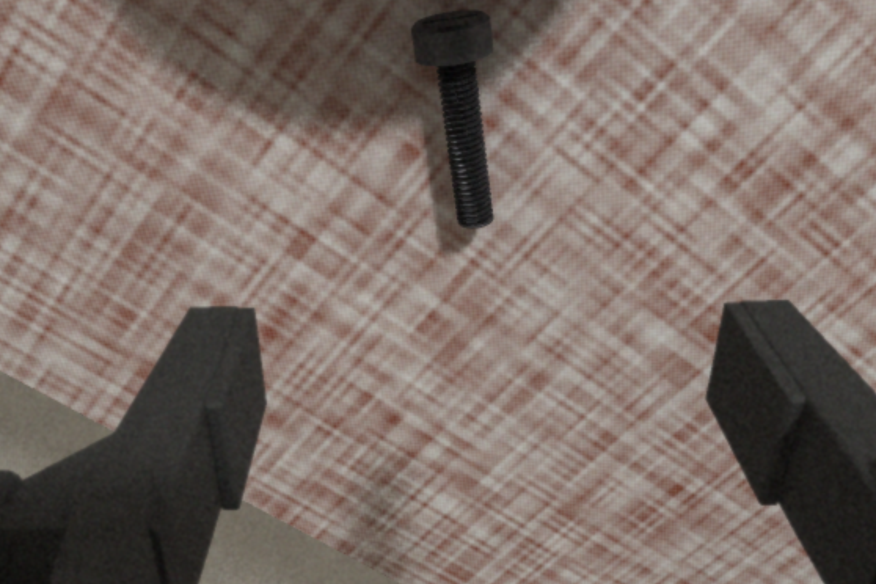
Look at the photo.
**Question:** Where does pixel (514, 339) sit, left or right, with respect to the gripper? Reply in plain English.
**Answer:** Pixel (514, 339) lies to the gripper's right.

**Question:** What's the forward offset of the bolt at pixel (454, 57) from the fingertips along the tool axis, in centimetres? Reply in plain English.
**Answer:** The bolt at pixel (454, 57) lies ahead of the gripper tips, along the gripper axis, by 11.6 cm.

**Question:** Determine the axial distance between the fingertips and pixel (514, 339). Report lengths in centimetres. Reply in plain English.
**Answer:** In the gripper's forward direction, the gap from the tips to pixel (514, 339) measures 13.8 cm.

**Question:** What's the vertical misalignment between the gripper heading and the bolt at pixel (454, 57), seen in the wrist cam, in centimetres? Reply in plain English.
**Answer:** Looking through the wrist camera, the vertical separation between the gripper's forward line and the bolt at pixel (454, 57) is 1.5 cm up.

